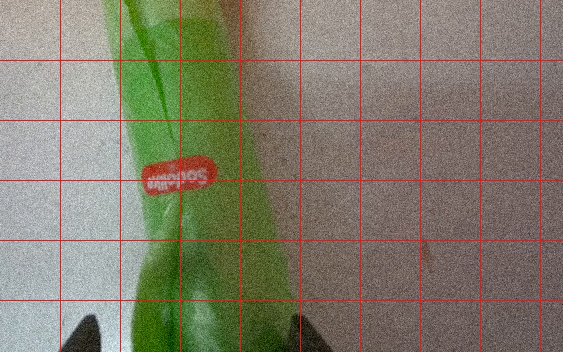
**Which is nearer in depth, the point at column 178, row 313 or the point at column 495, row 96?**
The point at column 178, row 313

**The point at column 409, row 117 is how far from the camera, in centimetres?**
13.8 centimeters

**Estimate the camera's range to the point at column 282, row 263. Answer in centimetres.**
12.3 centimeters

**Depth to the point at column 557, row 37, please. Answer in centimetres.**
13.5 centimeters

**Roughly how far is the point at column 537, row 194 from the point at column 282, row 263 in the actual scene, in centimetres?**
8.1 centimeters

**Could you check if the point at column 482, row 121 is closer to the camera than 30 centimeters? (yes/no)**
Yes

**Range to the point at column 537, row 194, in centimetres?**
13.5 centimeters

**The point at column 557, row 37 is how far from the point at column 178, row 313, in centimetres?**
14.4 centimeters

